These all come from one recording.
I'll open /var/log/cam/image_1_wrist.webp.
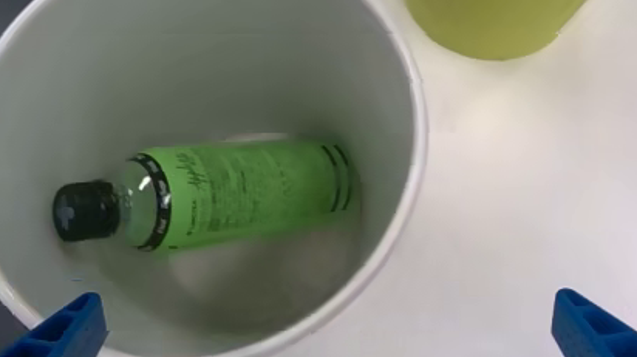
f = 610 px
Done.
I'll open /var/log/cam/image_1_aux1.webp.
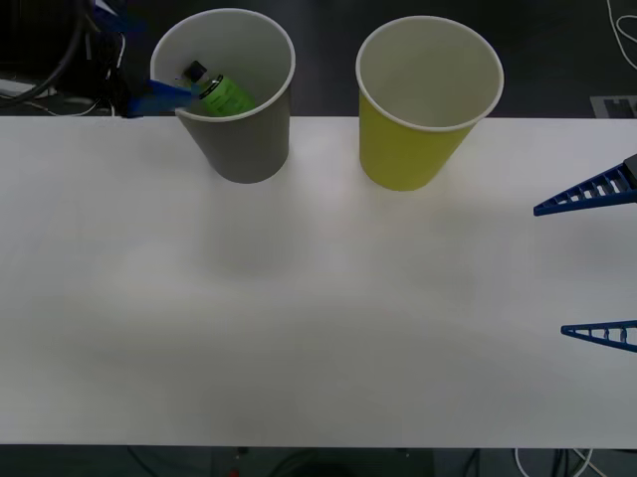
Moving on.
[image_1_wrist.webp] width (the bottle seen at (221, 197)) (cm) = 6.3
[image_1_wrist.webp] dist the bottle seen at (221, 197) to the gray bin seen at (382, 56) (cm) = 13.6
